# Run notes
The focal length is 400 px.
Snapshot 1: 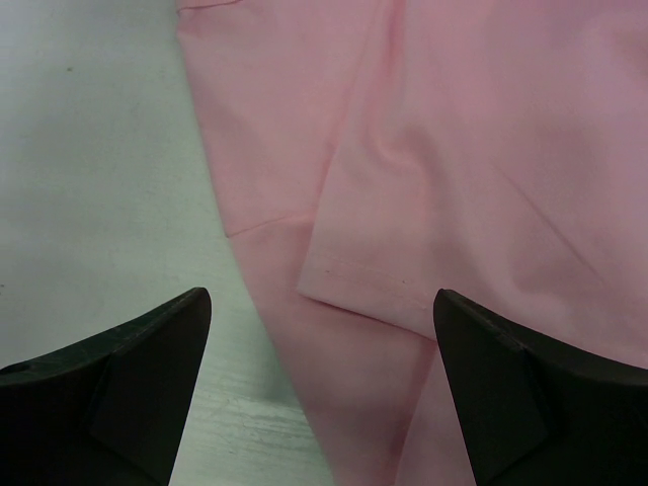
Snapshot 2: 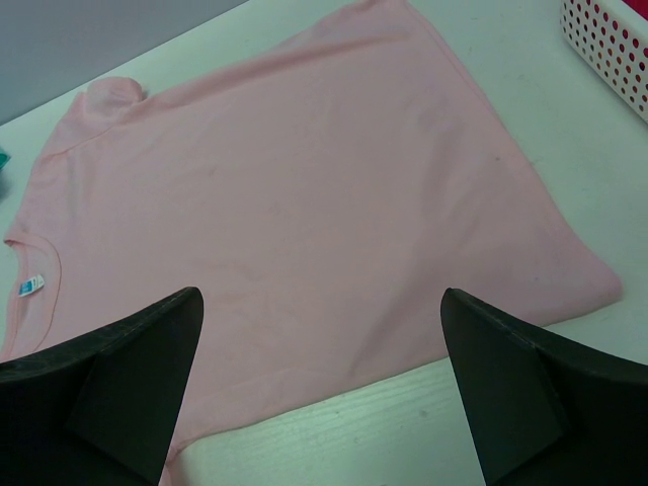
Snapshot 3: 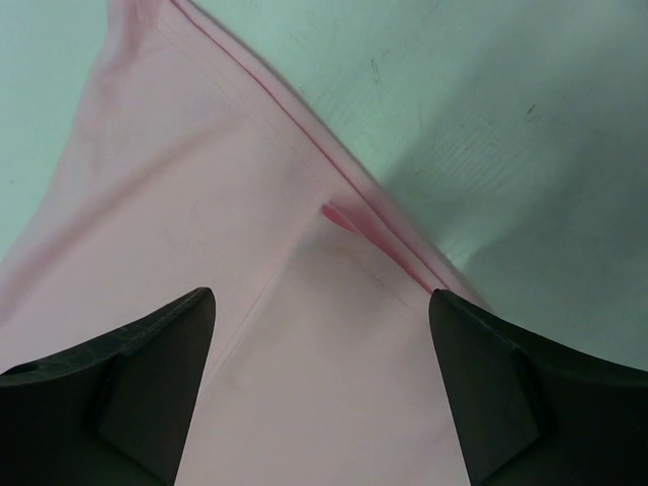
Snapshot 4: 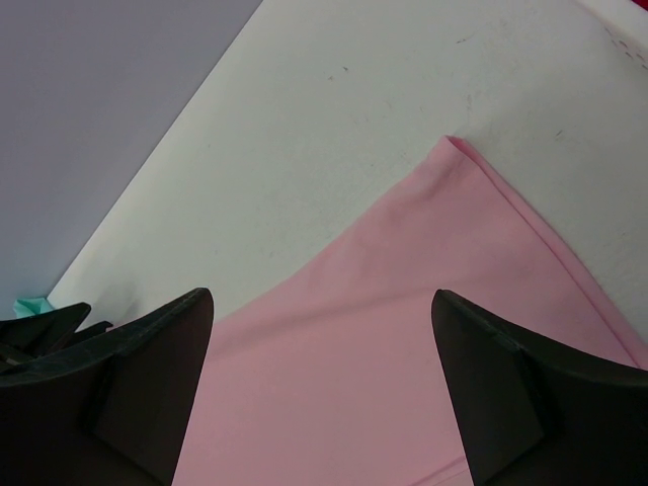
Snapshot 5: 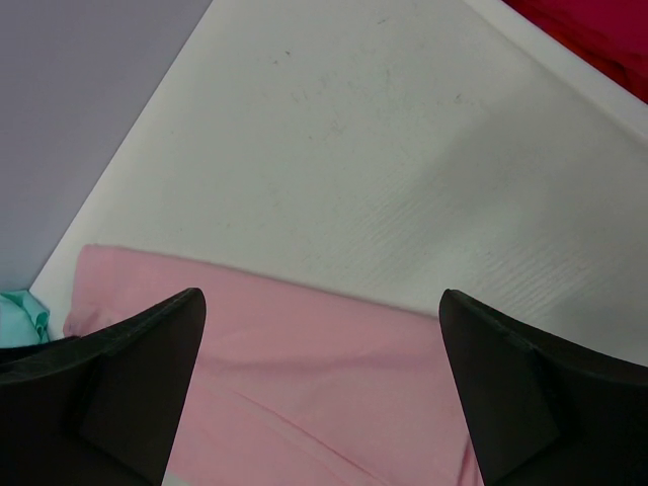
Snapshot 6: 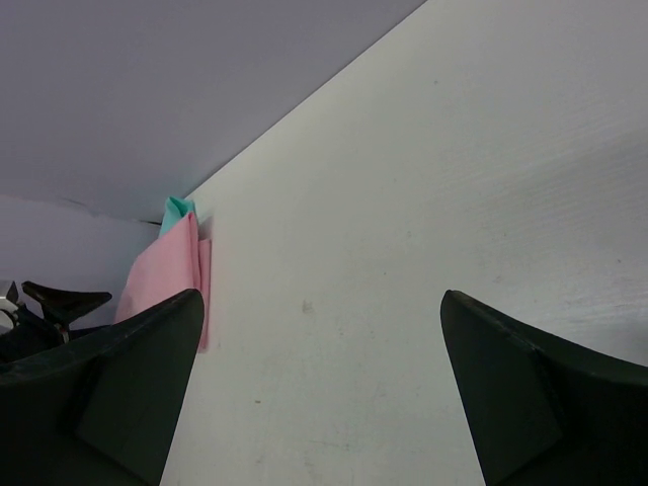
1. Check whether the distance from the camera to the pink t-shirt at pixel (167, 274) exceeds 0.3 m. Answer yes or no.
yes
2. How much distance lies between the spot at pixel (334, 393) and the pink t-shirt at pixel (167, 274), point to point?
0.383 m
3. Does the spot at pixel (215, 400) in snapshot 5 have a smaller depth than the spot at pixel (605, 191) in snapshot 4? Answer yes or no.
no
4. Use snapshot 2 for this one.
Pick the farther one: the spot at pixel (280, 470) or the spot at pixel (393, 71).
the spot at pixel (393, 71)
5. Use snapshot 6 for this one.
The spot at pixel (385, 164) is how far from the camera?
0.360 m
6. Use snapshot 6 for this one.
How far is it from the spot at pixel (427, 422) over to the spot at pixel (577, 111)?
0.224 m
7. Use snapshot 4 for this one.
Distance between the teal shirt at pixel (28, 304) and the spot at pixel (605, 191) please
0.854 m
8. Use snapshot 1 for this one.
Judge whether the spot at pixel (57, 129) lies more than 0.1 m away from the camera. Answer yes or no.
yes
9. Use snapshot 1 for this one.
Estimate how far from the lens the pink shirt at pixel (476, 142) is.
0.186 m
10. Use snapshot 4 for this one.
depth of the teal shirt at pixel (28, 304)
0.709 m
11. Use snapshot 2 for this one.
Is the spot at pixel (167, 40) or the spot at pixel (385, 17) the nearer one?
the spot at pixel (385, 17)
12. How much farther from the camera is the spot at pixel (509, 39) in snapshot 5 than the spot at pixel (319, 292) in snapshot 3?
0.054 m
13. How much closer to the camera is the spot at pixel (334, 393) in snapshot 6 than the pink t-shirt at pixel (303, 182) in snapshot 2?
0.053 m
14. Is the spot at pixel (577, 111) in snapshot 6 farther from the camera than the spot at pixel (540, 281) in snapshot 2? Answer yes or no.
no
